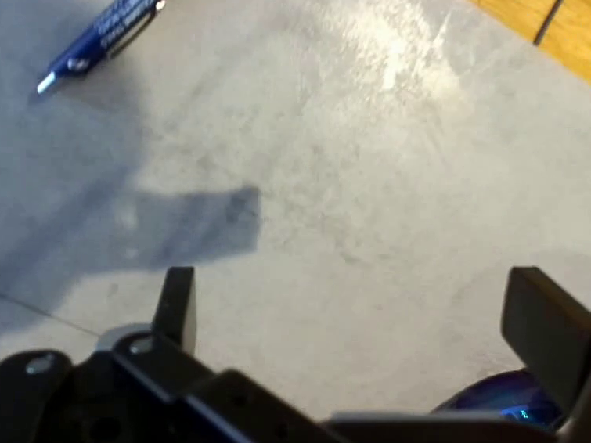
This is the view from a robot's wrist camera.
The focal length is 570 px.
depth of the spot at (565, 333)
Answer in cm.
It's about 13.7 cm away.
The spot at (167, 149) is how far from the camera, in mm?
Roughly 261 mm from the viewpoint.
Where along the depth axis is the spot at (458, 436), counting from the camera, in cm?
It's 9.5 cm away.
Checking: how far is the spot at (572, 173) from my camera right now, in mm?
I'd say 306 mm.
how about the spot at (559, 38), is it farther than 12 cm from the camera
yep
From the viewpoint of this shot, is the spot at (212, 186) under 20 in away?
yep
